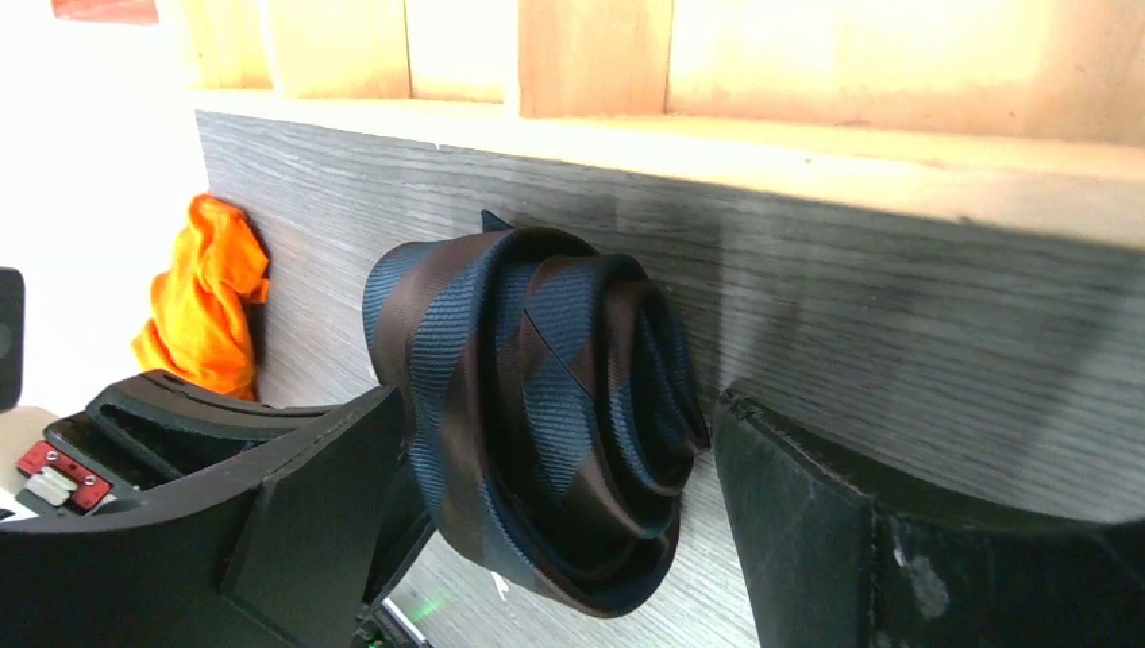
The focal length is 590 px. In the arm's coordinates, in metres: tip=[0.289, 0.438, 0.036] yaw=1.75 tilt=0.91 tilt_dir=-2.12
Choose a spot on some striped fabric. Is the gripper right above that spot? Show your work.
Striped fabric: at (527, 336)
Spot straight below the gripper: (627, 369)
Error right in the picture: about 0.005 m, after correcting for the viewing angle (in raw pixels, the point is left of the landing spot)
Error up in the picture: about 0.022 m
Picture right, in the arm's axes = (cos(yaw), sin(yaw)) = (cos(1.75), sin(1.75)) = (-0.178, 0.984)
Picture up, in the arm's axes = (-sin(yaw), cos(yaw)) = (-0.984, -0.178)
Move = error right * picture right + error up * picture up = 0.005 * (-0.178, 0.984) + 0.022 * (-0.984, -0.178) = (-0.023, 0.001) m
Target = tip + move = (0.289, 0.438) + (-0.023, 0.001) = (0.266, 0.439) m
Distance to move = sqrt((-0.023)^2 + 0.001^2) = 0.023 m
Lined up (within 0.02 m)? 0.023 >= 0.02, so no
